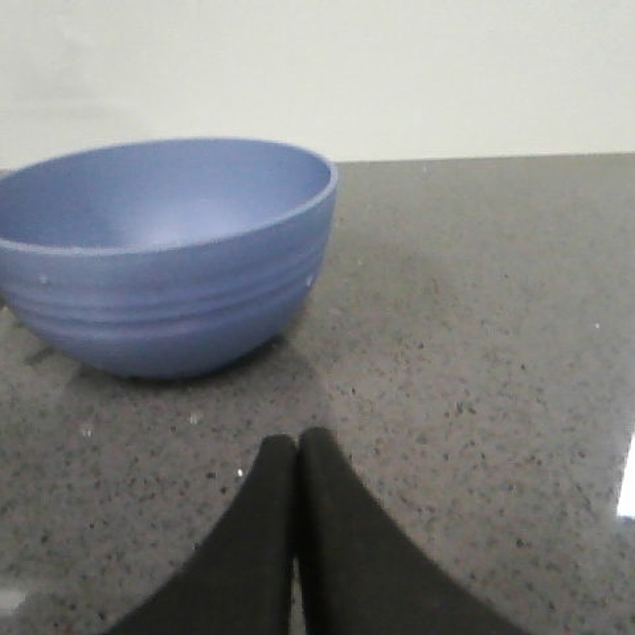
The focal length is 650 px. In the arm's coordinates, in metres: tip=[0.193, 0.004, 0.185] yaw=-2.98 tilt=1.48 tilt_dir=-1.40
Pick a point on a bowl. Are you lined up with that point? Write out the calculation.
Bowl: at (155, 258)
Going straight down, the gripper lands: below the picture
Offset right in the picture ~ -0.043 m
Offset up in the picture ~ 0.096 m
Picture right, in the arm's axes = (cos(yaw), sin(yaw)) = (cos(-2.98), sin(-2.98)) = (-0.987, -0.161)
Picture up, in the arm's axes = (-sin(yaw), cos(yaw)) = (0.161, -0.987)
Move = offset right * picture right + offset up * picture up = -0.043 * (-0.987, -0.161) + 0.096 * (0.161, -0.987) = (0.058, -0.088) m
New position = tip + move = (0.193, 0.004) + (0.058, -0.088) = (0.251, -0.084) m
Distance to move = sqrt(0.058**2 + (-0.088)**2) = 0.105 m
Lined up (within 0.02 m)? 0.105 >= 0.02, so no
